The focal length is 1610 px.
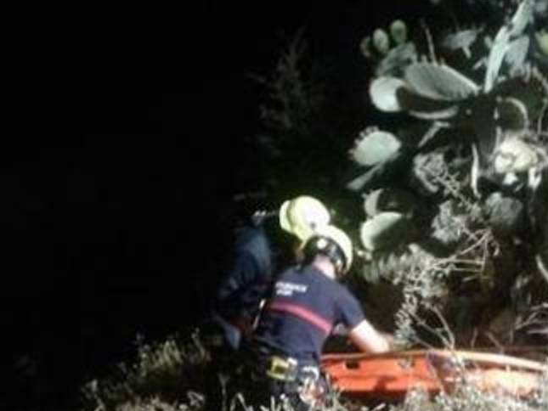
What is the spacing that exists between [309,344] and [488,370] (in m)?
0.93

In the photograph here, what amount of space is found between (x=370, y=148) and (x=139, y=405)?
1911 mm

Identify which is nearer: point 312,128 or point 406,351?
point 406,351

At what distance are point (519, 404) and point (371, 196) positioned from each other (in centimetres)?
232

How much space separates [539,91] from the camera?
8262 millimetres

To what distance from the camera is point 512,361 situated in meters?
7.29

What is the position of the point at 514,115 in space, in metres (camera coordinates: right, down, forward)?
(1.23, -0.46, 8.20)

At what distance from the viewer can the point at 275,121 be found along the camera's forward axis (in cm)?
969

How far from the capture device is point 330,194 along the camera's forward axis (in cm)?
937

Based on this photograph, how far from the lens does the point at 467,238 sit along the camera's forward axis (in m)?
8.34

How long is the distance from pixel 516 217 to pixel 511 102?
588 millimetres

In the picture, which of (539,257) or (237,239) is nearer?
(539,257)

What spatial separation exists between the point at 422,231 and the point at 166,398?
174cm

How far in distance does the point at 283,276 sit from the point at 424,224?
1044mm

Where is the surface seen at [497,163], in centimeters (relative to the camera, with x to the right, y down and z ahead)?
(116, -22, 836)

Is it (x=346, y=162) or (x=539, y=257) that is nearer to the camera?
(x=539, y=257)

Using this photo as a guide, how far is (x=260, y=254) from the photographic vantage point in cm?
887

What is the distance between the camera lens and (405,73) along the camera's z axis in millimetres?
8363

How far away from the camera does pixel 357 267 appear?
8809 millimetres

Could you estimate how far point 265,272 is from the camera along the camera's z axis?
8.82 m

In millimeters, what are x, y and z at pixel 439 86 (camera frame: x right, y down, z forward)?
(855, -616, 8308)
